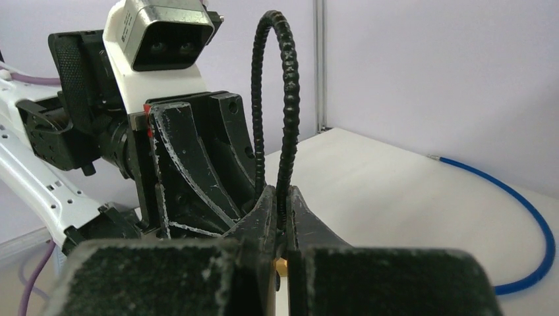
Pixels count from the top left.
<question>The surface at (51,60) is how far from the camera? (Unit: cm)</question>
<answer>55.4 cm</answer>
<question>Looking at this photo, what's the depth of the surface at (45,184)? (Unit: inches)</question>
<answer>14.4 in</answer>
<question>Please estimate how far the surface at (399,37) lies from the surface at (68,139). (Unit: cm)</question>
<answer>77.4 cm</answer>
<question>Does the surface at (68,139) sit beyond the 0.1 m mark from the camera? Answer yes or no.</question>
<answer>Yes</answer>
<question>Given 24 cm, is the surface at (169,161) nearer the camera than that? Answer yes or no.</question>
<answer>Yes</answer>
